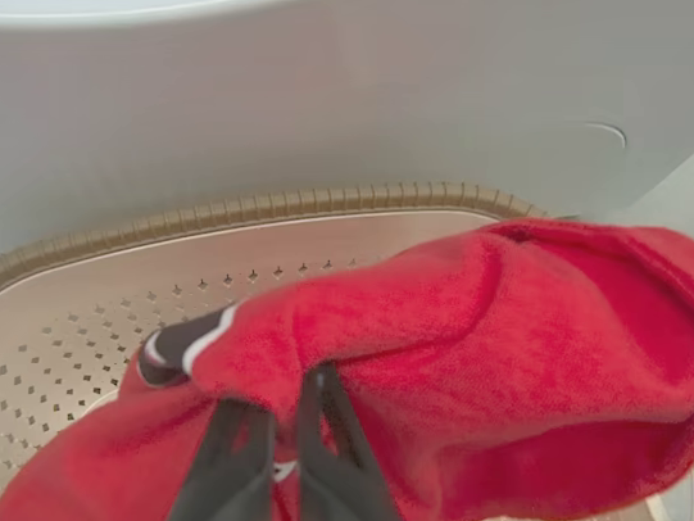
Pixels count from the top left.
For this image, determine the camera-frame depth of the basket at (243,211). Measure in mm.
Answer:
252
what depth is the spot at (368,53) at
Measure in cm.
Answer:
22.2
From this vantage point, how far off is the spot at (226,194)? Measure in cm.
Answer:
28.7
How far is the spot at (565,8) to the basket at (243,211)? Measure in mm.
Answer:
135
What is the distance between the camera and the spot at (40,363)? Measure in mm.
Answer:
283
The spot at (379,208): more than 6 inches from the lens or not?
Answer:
Yes
